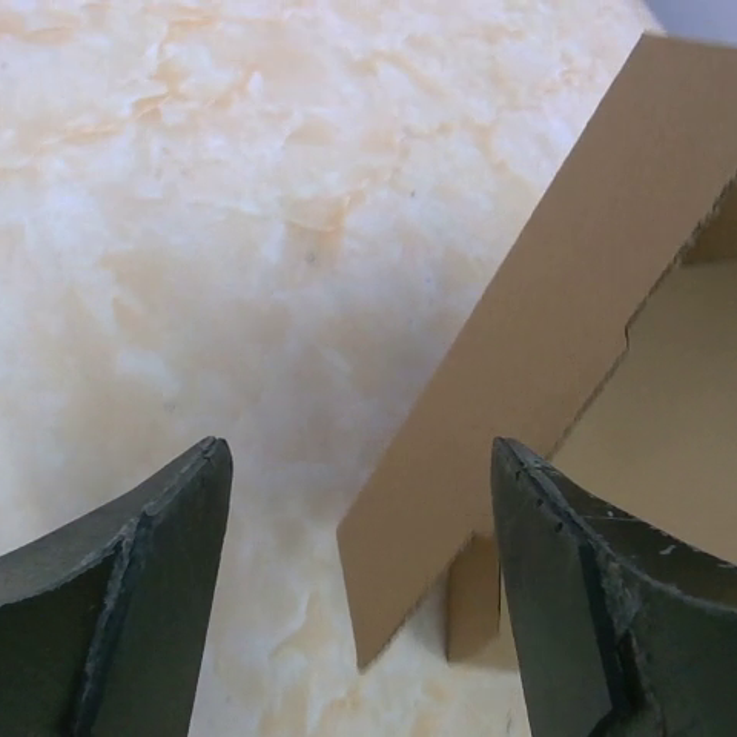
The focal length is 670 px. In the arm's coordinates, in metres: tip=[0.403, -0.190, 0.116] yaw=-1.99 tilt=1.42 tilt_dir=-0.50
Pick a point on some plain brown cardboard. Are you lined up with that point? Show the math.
Plain brown cardboard: pixel (693, 103)
Spot straight below the gripper: (227, 561)
Offset right in the picture: about 0.052 m
Offset up in the picture: about 0.072 m
Picture right, in the arm's axes = (cos(yaw), sin(yaw)) = (cos(-1.99), sin(-1.99)) = (-0.407, -0.913)
Picture up, in the arm's axes = (-sin(yaw), cos(yaw)) = (0.913, -0.407)
Move = offset right * picture right + offset up * picture up = 0.052 * (-0.407, -0.913) + 0.072 * (0.913, -0.407) = (0.045, -0.077) m
Target = tip + move = (0.403, -0.190) + (0.045, -0.077) = (0.448, -0.267) m
Length of the move = sqrt(0.045^2 + (-0.077)^2) = 0.089 m
Lined up (within 0.02 m)? 0.089 >= 0.02, so no
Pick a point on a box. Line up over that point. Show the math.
Box: pixel (656, 387)
Spot straight below the gripper: (227, 561)
Offset right in the picture: about 0.150 m
Offset up in the picture: about 0.070 m
Picture right, in the arm's axes = (cos(yaw), sin(yaw)) = (cos(-1.99), sin(-1.99)) = (-0.407, -0.913)
Picture up, in the arm's axes = (-sin(yaw), cos(yaw)) = (0.913, -0.407)
Move = offset right * picture right + offset up * picture up = 0.150 * (-0.407, -0.913) + 0.070 * (0.913, -0.407) = (0.003, -0.165) m
Target = tip + move = (0.403, -0.190) + (0.003, -0.165) = (0.406, -0.355) m
Length of the move = sqrt(0.003^2 + (-0.165)^2) = 0.165 m
Already lined up (within 0.02 m)? 0.165 >= 0.02, so no
